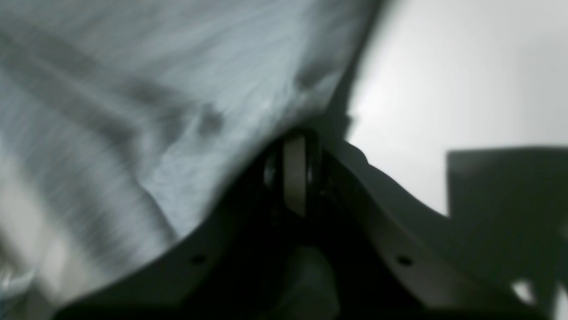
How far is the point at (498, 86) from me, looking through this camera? 80 mm.
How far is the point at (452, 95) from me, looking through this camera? 86 mm.
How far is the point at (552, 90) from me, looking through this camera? 74 mm.
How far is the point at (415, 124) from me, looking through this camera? 92 mm.
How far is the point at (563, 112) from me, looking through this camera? 74 mm.
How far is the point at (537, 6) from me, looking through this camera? 73 mm.
